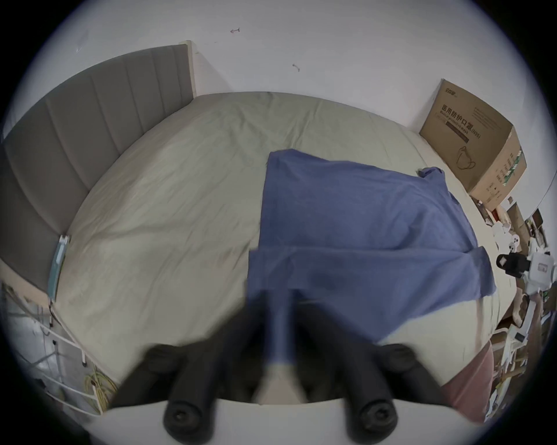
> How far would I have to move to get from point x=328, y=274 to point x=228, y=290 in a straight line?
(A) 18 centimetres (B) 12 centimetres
(B)
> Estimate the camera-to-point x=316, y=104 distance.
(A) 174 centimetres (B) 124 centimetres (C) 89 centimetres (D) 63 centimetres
(D)
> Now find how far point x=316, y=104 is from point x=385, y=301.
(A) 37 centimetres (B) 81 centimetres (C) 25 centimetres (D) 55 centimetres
(B)
